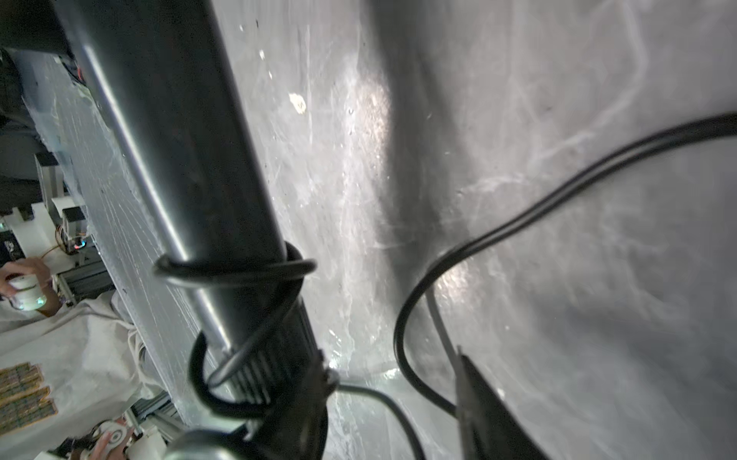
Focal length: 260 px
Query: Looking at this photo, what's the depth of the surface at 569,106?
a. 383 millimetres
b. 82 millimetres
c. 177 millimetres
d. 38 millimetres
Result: b
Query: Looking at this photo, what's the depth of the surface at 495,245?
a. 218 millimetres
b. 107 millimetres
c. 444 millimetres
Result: b
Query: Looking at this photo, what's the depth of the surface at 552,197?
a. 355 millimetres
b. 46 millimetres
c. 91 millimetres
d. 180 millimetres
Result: c
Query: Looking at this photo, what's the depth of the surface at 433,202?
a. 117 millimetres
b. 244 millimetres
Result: a
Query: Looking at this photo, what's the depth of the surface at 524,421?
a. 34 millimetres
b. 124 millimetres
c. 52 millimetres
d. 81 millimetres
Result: b
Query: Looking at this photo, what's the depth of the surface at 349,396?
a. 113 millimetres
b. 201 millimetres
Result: b
